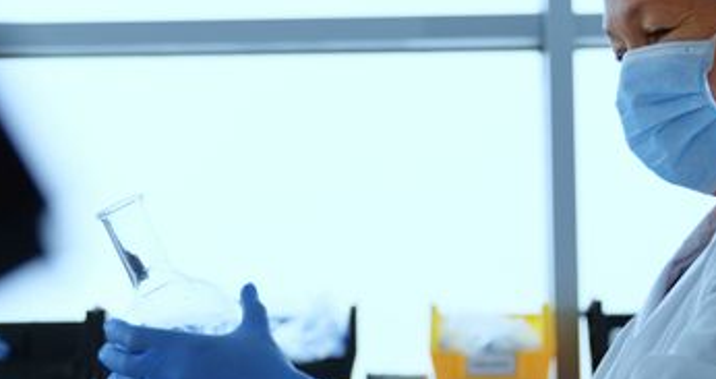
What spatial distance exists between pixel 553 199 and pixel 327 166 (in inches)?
16.2

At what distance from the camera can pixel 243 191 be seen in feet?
10.5

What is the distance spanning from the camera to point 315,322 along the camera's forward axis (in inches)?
120

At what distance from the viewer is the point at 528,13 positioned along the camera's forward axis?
321cm

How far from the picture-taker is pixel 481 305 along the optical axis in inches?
126

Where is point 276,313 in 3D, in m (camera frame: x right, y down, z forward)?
(-0.14, 0.22, 3.08)

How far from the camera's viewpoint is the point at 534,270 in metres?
3.23

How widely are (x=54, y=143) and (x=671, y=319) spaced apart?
184 cm

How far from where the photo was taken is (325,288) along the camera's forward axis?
3.17m

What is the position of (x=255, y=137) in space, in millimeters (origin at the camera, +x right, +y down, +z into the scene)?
(-186, -94, 3225)

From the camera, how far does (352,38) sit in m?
3.19

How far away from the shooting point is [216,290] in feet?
4.96

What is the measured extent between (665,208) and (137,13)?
1.02m

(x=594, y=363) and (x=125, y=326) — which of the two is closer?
(x=125, y=326)

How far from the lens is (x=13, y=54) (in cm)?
321

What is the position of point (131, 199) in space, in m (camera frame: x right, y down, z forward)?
(-0.19, 0.01, 1.48)

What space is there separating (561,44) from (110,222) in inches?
69.8

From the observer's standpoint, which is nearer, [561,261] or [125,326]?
[125,326]

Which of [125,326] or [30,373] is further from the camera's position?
[30,373]

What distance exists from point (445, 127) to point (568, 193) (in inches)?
10.4

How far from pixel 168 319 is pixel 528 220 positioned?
71.1 inches
